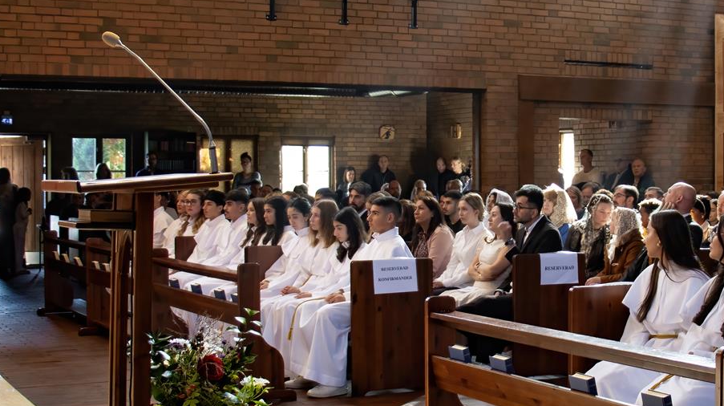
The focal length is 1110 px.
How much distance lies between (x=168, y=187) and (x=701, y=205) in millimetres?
6943

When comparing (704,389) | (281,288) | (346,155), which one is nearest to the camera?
(704,389)

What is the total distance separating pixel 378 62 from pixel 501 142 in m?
2.02

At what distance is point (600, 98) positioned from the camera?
15.5 metres

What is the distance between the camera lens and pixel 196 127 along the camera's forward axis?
19.2 m

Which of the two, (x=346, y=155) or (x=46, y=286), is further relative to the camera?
(x=346, y=155)

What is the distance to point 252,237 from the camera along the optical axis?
34.0 feet

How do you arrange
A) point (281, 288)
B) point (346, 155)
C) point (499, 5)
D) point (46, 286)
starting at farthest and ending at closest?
point (346, 155), point (499, 5), point (46, 286), point (281, 288)

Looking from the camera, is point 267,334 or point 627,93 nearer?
point 267,334

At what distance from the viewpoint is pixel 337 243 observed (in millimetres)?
8595

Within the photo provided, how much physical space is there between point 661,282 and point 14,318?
26.6 feet

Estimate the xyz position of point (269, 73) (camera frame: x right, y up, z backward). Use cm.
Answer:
(-113, 162, -1398)

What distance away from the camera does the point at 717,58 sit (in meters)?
15.9

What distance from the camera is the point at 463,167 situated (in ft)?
57.9

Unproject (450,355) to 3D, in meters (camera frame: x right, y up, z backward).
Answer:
(0.40, -0.69, -4.99)

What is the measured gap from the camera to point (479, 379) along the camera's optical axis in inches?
186

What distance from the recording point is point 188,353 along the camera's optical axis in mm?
3722

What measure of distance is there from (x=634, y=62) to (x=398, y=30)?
361cm

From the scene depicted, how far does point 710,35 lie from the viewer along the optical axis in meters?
16.1

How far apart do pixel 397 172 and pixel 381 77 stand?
18.6 feet

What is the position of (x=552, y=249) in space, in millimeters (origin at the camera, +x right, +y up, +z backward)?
(1381, -341, -7922)

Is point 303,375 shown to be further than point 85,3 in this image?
No

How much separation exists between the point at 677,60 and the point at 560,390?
12.6m
